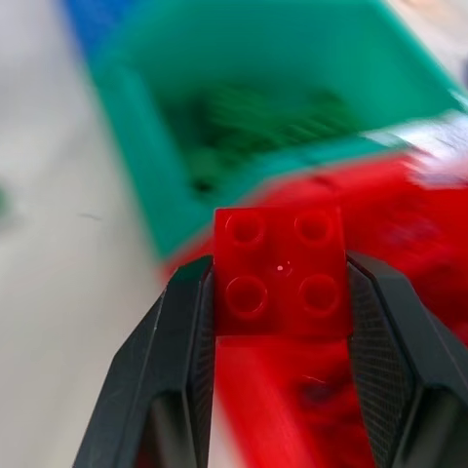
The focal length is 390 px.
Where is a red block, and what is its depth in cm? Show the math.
Position in the image: (279, 257)
Edges: (215, 274), (345, 270)
Apparent span = sqrt((345 - 215)**2 + (274 - 270)**2) = 130 px
Physical span ~ 3.0 cm
Depth = focal length * physical span / apparent span = 390 * 3.0 / 130 = 9.0 cm
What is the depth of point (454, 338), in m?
0.063
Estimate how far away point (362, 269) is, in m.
0.081
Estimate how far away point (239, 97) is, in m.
0.227
